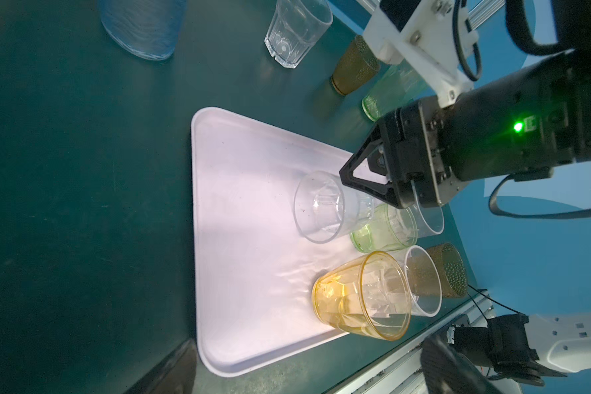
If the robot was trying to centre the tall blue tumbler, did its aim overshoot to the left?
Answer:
No
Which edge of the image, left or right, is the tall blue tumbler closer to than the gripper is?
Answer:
Left
